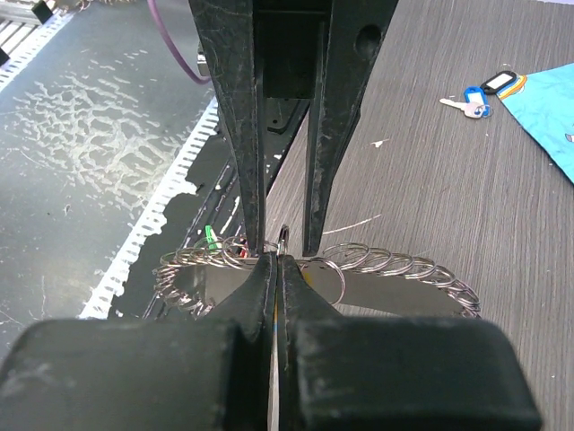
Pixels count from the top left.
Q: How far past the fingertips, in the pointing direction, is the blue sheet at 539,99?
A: Estimated 302 mm.
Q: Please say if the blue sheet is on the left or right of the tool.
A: From what I can see, right.
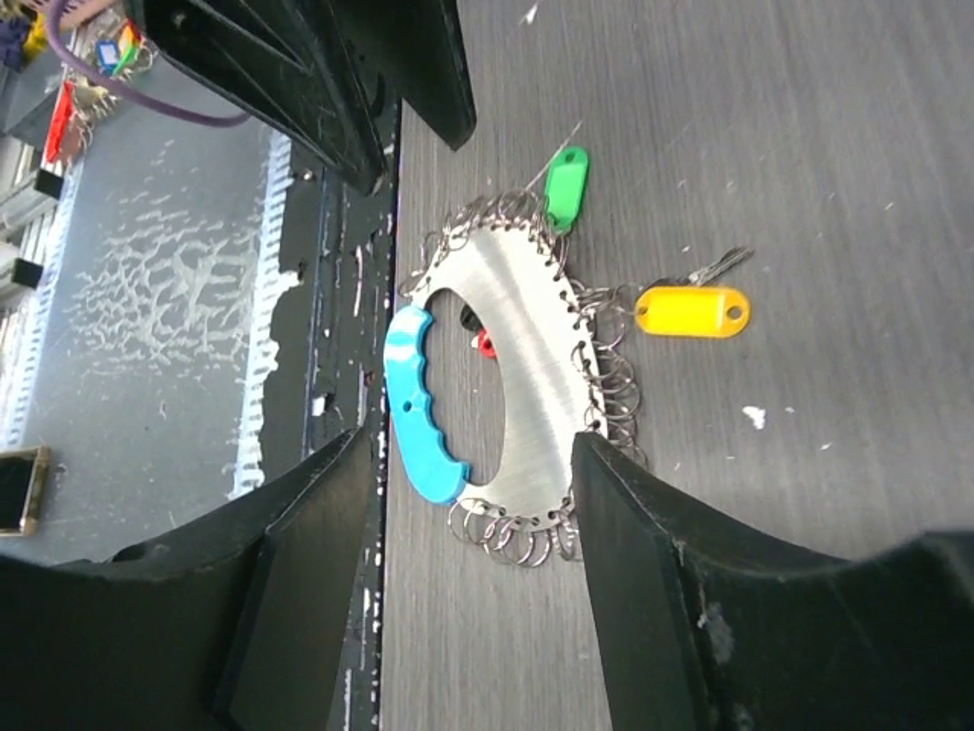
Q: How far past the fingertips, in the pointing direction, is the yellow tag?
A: Estimated 109 mm.
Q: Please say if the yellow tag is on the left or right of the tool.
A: From what I can see, right.
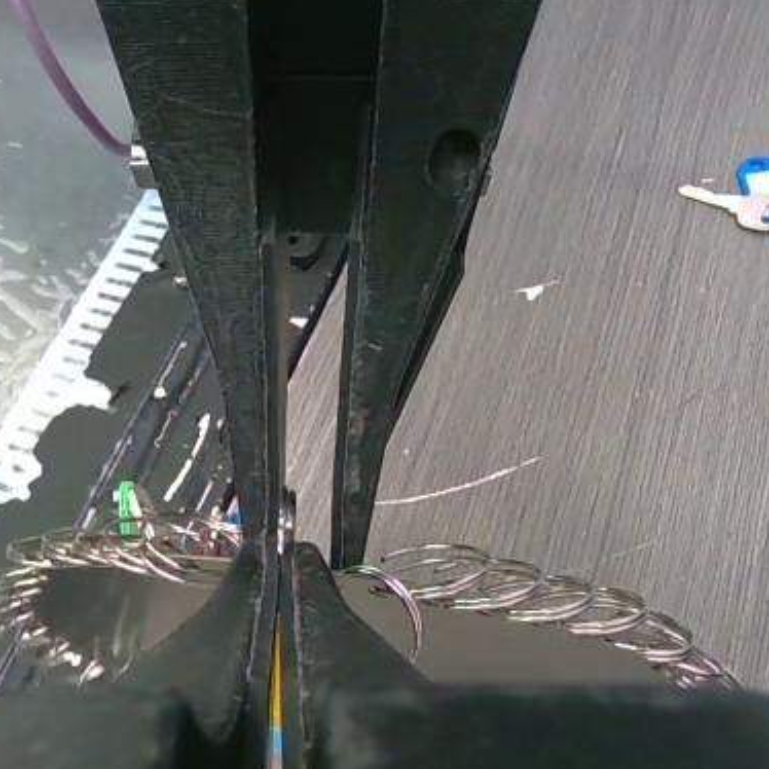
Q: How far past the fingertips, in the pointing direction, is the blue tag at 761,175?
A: Estimated 310 mm.
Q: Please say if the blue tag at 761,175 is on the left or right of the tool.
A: From what I can see, right.
